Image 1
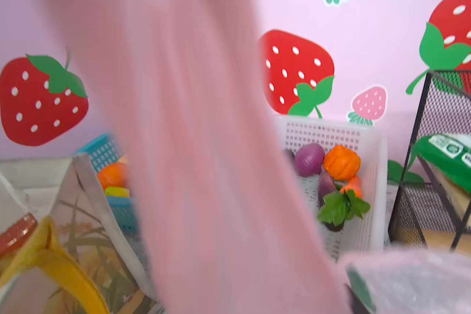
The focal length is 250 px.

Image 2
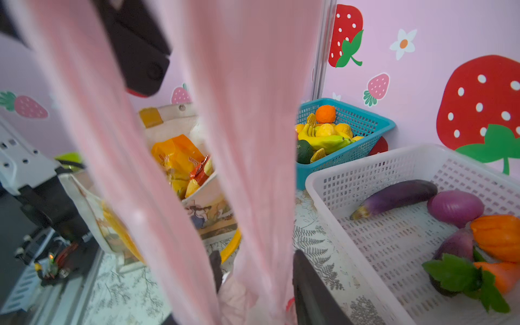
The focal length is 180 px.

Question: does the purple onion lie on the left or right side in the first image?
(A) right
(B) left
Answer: A

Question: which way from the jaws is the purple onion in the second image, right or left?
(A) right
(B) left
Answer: A

